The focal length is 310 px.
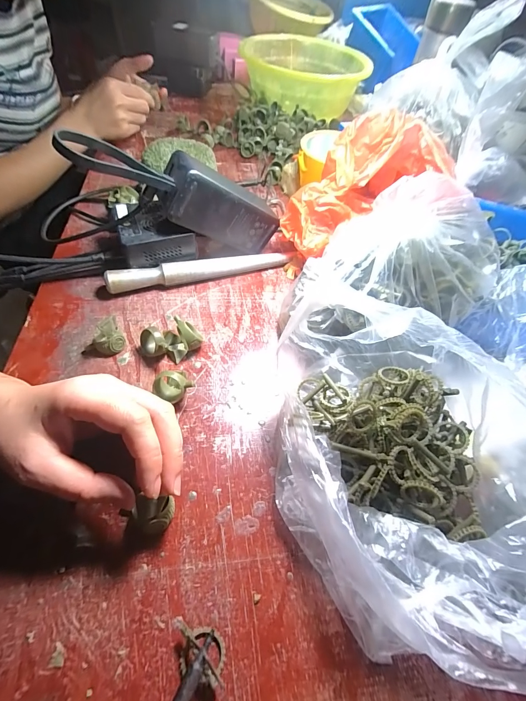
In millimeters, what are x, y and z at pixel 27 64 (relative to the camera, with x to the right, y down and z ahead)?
(-362, -441, 484)

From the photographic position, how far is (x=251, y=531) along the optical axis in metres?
0.22

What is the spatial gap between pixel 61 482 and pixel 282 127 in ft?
1.97

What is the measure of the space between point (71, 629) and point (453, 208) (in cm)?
40.3

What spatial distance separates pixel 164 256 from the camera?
34.5 cm

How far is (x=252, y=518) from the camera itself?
226mm

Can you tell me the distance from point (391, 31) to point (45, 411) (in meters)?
1.07

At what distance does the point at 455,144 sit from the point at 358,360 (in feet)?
1.07

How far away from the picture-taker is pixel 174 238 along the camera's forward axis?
13.11 inches

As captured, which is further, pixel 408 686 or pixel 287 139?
pixel 287 139

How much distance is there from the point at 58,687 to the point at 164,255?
0.34 metres

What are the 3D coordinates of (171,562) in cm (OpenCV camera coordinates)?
(-6.0, 13.9, 20.7)

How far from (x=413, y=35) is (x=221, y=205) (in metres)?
0.84

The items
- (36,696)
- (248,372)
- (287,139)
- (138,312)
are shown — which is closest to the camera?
(36,696)

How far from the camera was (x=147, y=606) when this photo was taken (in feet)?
0.63

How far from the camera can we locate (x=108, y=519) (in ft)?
0.72

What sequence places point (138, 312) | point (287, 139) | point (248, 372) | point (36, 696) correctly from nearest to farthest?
point (36, 696) < point (248, 372) < point (138, 312) < point (287, 139)

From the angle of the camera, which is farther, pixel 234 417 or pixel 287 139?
pixel 287 139

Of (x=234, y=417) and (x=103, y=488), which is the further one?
(x=234, y=417)

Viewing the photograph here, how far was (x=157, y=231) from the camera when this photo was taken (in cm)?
33.4

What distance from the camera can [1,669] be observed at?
17.3cm

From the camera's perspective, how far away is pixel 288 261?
38.6 cm

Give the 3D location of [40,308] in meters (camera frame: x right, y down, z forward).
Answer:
(-0.226, -0.043, 0.319)
